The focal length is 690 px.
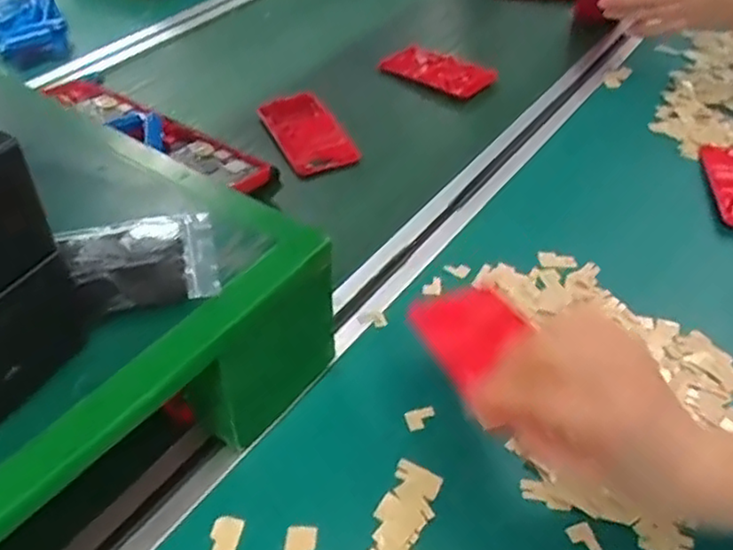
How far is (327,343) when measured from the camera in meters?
0.437

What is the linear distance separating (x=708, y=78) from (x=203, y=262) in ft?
2.032

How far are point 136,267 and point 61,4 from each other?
66.2cm

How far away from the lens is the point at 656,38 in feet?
2.567

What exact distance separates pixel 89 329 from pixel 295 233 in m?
0.119

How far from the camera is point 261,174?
57.8cm

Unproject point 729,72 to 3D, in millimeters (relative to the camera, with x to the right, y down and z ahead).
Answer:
(400, -224, 762)

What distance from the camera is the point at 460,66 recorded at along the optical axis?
0.749m

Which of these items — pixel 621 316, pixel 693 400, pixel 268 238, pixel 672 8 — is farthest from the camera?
pixel 672 8

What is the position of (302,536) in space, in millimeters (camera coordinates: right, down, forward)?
(-35, 141, 372)

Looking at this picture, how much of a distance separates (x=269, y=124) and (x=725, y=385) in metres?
0.447

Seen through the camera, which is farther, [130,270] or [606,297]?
[606,297]

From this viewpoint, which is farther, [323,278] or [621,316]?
[621,316]

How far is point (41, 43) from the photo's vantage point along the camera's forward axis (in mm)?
740

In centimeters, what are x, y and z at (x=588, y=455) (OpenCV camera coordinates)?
(10.5, 8.5, 32.6)

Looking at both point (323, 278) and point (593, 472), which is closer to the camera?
point (593, 472)

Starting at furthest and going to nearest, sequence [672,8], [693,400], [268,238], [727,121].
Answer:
[672,8], [727,121], [693,400], [268,238]

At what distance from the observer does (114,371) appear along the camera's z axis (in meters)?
0.321

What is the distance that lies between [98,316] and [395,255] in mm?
239

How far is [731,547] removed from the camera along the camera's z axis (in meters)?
0.359

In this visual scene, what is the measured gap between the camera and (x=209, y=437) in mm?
412

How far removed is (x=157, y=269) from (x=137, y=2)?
65.9 cm

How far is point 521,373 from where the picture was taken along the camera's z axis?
331mm
